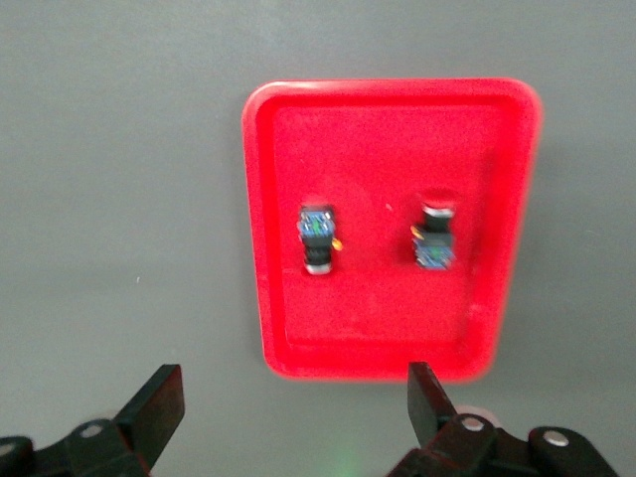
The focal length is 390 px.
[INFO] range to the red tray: 38.0 centimetres.
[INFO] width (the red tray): 26.8 centimetres.
